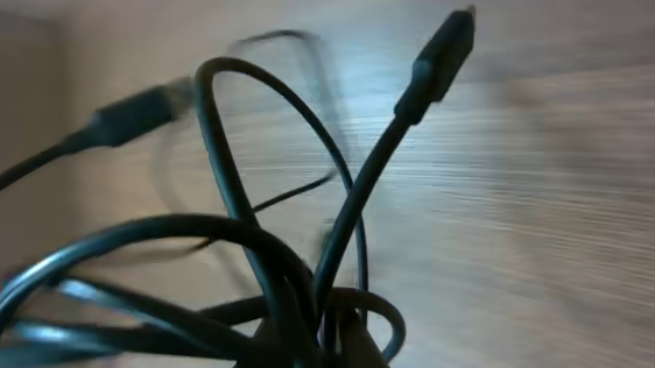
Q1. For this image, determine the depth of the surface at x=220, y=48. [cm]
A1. 32.9

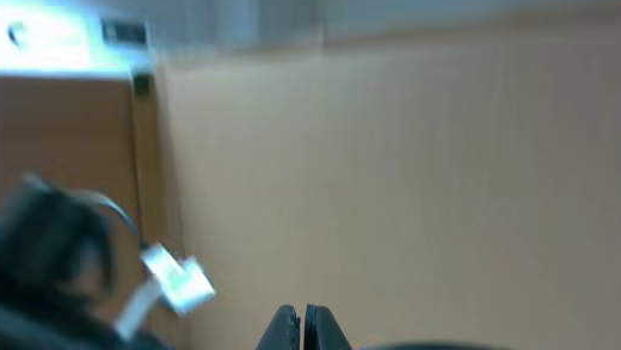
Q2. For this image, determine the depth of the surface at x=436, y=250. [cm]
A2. 59.5

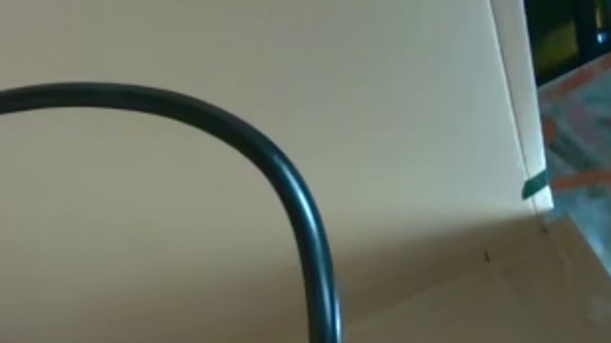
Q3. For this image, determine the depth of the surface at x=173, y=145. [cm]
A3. 65.7

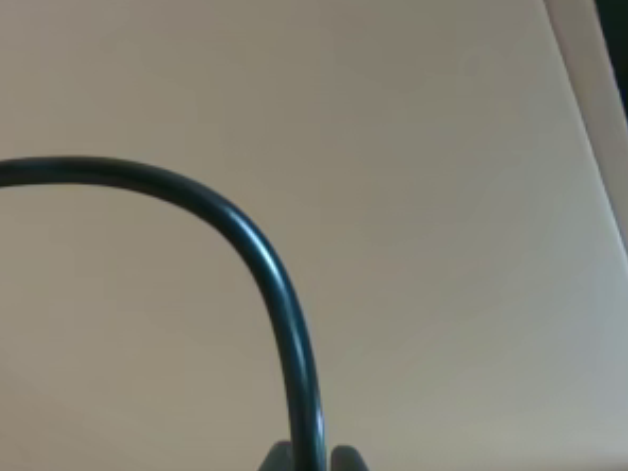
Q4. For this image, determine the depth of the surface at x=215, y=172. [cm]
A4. 52.8

